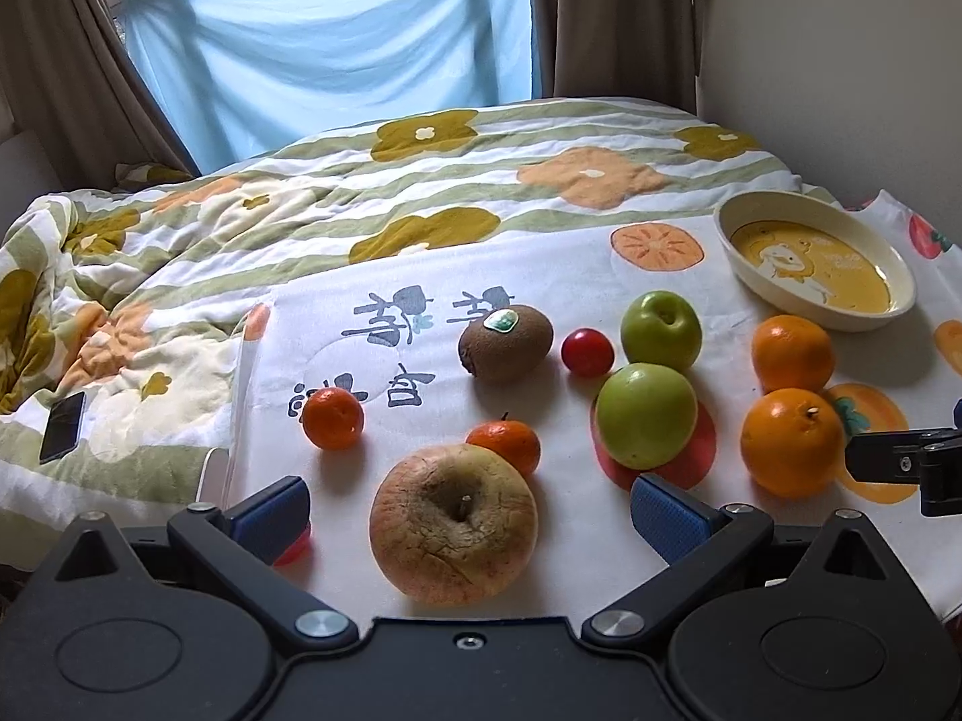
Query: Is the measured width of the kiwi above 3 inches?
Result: no
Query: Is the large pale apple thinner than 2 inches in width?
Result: no
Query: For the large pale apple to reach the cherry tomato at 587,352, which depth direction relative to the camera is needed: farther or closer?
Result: farther
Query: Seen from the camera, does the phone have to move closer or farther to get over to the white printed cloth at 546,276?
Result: closer
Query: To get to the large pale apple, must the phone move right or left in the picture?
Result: right
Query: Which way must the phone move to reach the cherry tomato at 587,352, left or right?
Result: right
